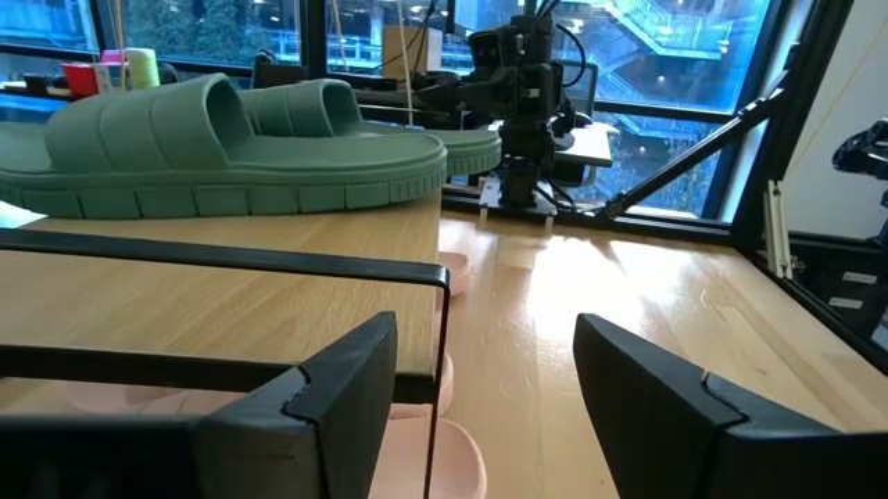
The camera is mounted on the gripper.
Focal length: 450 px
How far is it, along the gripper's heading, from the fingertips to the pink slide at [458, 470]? 12.5 cm
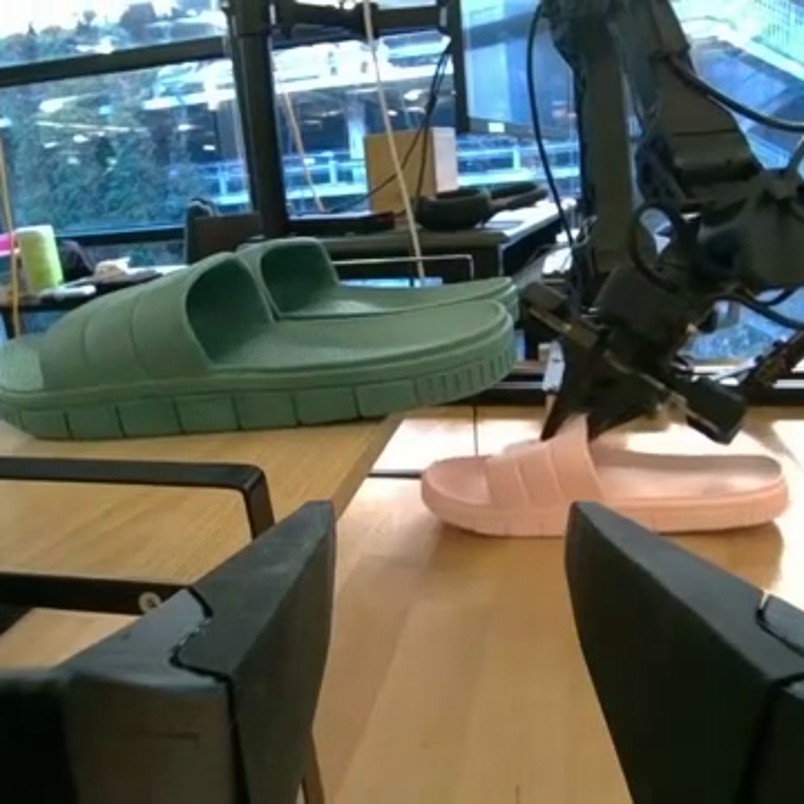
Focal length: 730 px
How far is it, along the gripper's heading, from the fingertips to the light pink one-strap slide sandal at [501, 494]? 35.0 cm
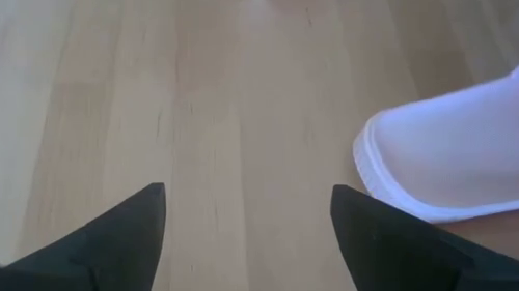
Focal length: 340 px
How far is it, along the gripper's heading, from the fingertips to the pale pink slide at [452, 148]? 10.8 cm
